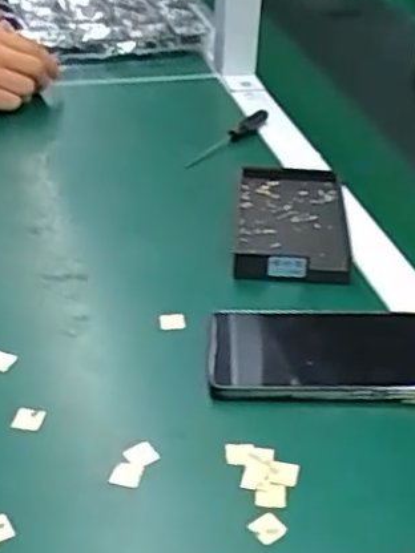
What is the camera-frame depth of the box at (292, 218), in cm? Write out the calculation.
Opposite edges: (235, 225), (348, 225)
Physical size across the line of sight: about 9.3 cm
Size in the image = 348 - 235 = 113 px
Focal length: about 770 px
Distance = focal length * physical size / size in the image = 770 * 9.3 / 113 = 63.4 cm
